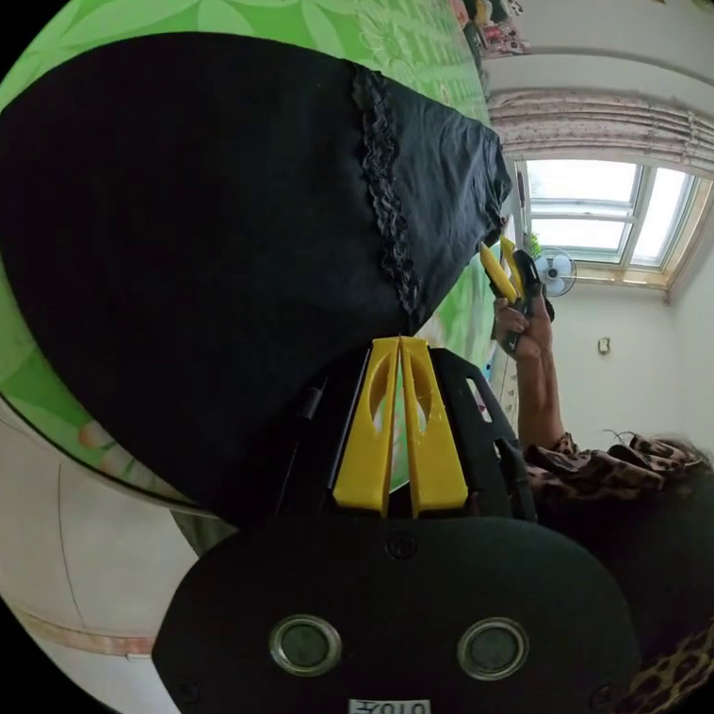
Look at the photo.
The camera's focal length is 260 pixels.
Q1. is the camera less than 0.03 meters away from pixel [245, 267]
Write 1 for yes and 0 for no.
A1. 0

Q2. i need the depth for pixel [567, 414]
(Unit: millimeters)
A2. That's 2176 millimeters.

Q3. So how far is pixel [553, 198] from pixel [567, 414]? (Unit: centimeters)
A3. I get 230.8 centimeters.

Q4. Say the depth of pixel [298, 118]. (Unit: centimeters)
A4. About 7.9 centimeters.

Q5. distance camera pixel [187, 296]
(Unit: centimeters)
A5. 6.9 centimeters, roughly.

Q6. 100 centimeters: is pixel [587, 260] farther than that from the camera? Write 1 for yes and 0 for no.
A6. 1

